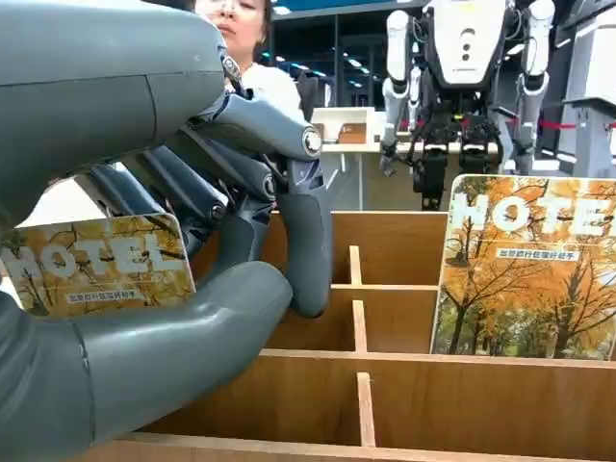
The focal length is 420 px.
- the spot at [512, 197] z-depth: 13.2 centimetres
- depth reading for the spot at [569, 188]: 12.9 centimetres
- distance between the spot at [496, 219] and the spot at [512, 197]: 0.8 centimetres
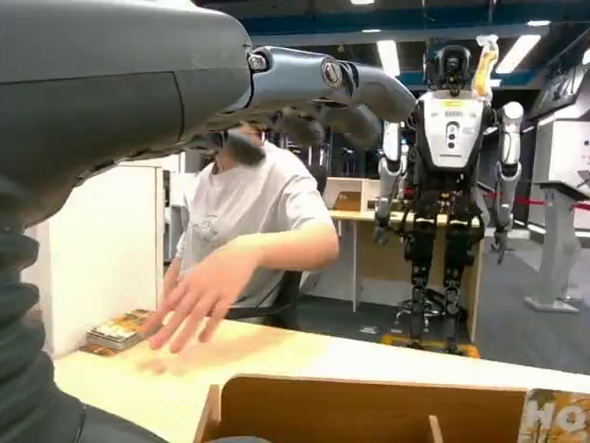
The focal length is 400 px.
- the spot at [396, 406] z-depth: 19.8 centimetres
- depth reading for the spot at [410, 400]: 19.7 centimetres
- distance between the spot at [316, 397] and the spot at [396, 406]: 4.0 centimetres
